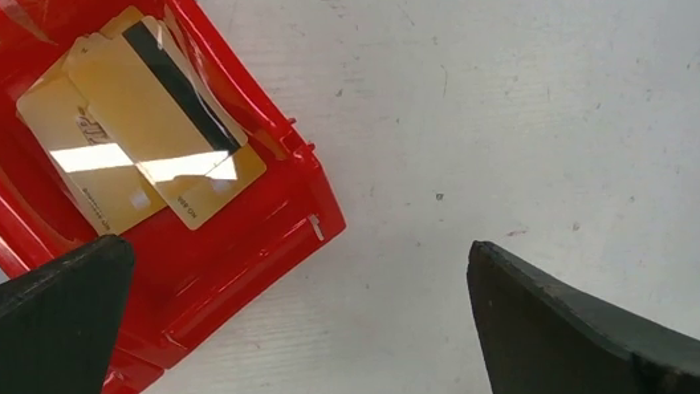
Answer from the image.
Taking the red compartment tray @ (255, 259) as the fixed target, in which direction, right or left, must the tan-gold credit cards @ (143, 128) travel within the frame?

Right.

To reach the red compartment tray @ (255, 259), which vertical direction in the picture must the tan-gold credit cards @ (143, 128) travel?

Down.

